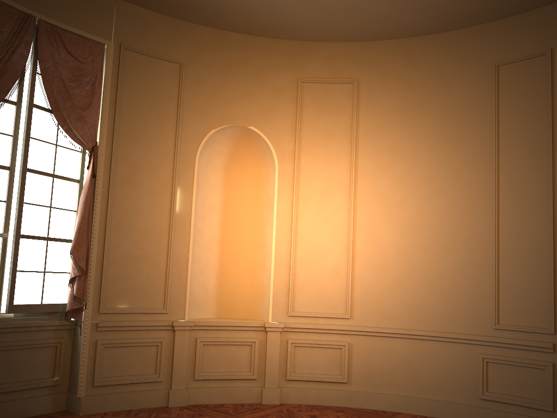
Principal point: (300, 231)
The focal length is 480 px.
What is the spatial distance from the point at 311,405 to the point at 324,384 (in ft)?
0.86

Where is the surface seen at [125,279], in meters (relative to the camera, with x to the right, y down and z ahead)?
(-1.81, 0.50, 4.99)

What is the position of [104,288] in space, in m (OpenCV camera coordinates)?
(-1.97, 0.58, 4.85)

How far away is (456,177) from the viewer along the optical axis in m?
5.27

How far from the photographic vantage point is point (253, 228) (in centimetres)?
592

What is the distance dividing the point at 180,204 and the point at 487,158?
3355mm

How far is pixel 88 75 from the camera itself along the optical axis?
15.8 feet

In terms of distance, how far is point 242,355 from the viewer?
17.7 feet

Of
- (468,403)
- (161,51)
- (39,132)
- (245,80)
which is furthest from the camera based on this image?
(245,80)

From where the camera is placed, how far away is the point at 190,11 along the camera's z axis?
5.29 m

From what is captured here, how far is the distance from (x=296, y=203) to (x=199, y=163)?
3.99 feet

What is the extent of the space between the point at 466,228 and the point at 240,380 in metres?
2.99

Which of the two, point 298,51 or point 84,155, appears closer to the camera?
point 84,155

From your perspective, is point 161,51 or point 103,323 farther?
point 161,51

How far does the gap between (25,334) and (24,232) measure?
0.97 metres

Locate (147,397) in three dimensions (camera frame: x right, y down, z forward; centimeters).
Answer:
(-159, 172, 499)

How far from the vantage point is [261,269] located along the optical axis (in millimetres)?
5779

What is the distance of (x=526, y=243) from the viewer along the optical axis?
4803mm

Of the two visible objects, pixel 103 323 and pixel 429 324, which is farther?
pixel 429 324

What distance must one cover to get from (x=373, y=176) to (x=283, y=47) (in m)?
1.92

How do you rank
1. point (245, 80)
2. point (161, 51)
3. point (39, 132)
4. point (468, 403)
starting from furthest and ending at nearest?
1. point (245, 80)
2. point (161, 51)
3. point (468, 403)
4. point (39, 132)

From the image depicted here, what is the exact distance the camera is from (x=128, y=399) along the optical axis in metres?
4.90

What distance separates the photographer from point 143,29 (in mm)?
5247
